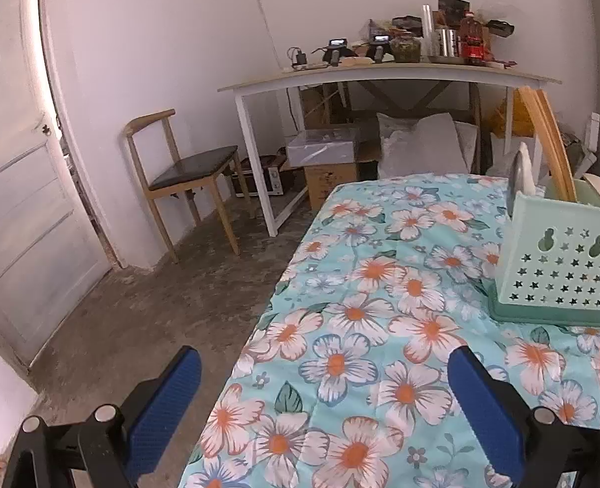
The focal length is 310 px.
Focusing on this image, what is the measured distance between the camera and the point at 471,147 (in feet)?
4.212

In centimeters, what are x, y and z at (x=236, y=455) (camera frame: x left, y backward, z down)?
(5.3, -19.3, 16.2)

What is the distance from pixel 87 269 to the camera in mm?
1301

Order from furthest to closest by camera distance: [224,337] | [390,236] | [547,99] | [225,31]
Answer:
1. [225,31]
2. [224,337]
3. [390,236]
4. [547,99]

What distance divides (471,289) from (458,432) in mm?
159

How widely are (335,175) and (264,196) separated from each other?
313 mm

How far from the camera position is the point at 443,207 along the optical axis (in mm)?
404

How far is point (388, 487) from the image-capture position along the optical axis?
0.151 m

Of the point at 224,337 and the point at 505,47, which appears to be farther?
the point at 505,47

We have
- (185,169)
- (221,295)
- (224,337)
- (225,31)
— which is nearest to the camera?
(224,337)

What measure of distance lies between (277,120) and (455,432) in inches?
91.42

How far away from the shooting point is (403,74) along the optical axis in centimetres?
79.3

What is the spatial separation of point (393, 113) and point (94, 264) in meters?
1.825

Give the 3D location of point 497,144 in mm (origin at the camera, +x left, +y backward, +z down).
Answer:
(-1062, -1358, -569)

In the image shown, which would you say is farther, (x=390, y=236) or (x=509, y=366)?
(x=390, y=236)

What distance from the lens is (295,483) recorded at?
16.6cm

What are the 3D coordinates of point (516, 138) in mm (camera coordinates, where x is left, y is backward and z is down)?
(-1178, -1312, -618)

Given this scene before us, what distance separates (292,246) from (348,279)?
38.68 inches

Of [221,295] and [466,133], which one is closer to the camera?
[221,295]

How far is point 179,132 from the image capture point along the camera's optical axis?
144.7cm

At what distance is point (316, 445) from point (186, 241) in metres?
1.470

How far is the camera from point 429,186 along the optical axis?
1.494ft

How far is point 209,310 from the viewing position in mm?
1061
